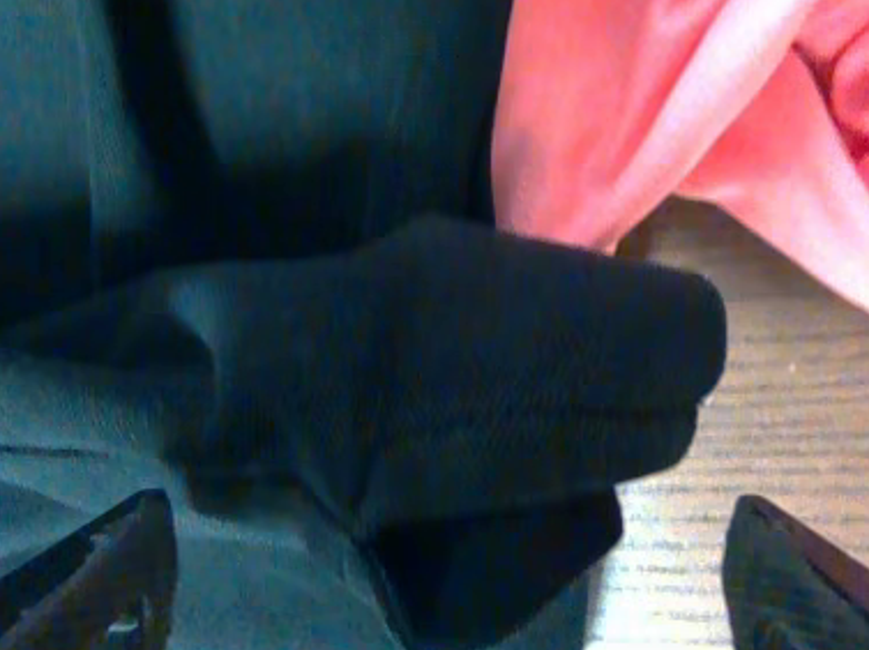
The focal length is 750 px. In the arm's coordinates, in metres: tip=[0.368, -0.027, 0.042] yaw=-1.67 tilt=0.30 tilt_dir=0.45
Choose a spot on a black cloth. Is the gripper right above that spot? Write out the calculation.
Black cloth: at (114, 275)
Spot straight below the gripper: (463, 512)
Offset right in the picture ≈ -0.074 m
Offset up in the picture ≈ 0.026 m
Picture right, in the arm's axes = (cos(yaw), sin(yaw)) = (cos(-1.67), sin(-1.67)) = (-0.099, -0.995)
Picture up, in the arm's axes = (-sin(yaw), cos(yaw)) = (0.995, -0.099)
Move = offset right × picture right + offset up × picture up = -0.074 × (-0.099, -0.995) + 0.026 × (0.995, -0.099) = (0.033, 0.071) m
Goal = tip + move = (0.368, -0.027) + (0.033, 0.071) = (0.401, 0.044) m
Length of the move = √(0.033² + 0.071²) = 0.078 m
Lined up (within 0.02 m)? 0.078 ≥ 0.02, so no
